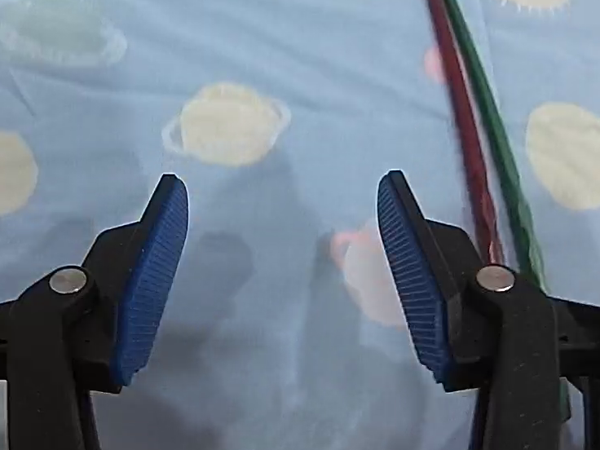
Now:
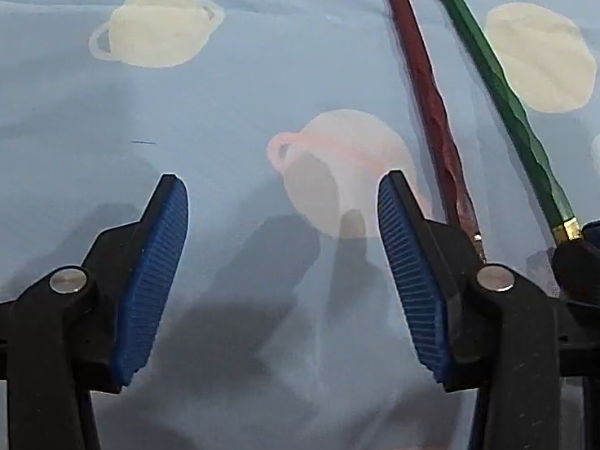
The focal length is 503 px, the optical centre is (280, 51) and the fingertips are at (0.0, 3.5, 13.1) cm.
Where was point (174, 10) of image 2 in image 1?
[244, 107]
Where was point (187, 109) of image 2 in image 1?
[255, 206]
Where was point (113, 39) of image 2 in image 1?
[185, 133]
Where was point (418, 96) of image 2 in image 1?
[472, 199]
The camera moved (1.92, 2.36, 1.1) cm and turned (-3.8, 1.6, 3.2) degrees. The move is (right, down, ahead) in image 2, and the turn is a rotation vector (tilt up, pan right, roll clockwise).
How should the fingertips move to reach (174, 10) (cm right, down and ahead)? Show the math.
In image 1: (244, 107)
Lens distortion: small
Corrected for the turn = (244, 107) rotated by (3.8, -1.6, -3.2) degrees = (232, 76)
Parallax in y = 76 - 10 = 66 px
Pixels from centre = 76 - 51 = 25 px
Depth = (focal length * move down - pixels from centre * move ahead) / parallax = (503 * 2.36 - 25 * 1.1) / 66 = (1187.08 - 27.5) / 66 = 1159.58 / 66 = 17.6 cm
Right of the camera = (x - centre x) * depth / focal length = (174 - 280) * 17.6 / 503 = -3.7 cm
Down from the camera = (y - centre y) * depth / focal length = (10 - 51) * 17.6 / 503 = -1.4 cm
Offset = (right, down, depth) - fingertips = (-3.7, -1.4, 17.6) - (0.0, 3.5, 13.1) = (-3.7, -4.9, 4.5) cm
Between the fingers? no
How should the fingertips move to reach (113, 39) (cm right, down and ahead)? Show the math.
In image 1: (185, 133)
Lens distortion: small
Corrected for the turn = (185, 133) rotated by (3.8, -1.6, -3.2) degrees = (175, 105)
Parallax in y = 105 - 39 = 66 px
Pixels from centre = 105 - 51 = 54 px
Depth = (focal length * move down - pixels from centre * move ahead) / parallax = (503 * 2.36 - 54 * 1.1) / 66 = (1187.08 - 59.4) / 66 = 1127.68 / 66 = 17.1 cm
Right of the camera ~ -5.9 cm
Down from the camera ~ -0.4 cm
Offset = (right, down, depth) - fingertips = (-5.9, -0.4, 17.1) - (0.0, 3.5, 13.1) = (-5.9, -3.9, 4.0) cm
Between the fingers? no
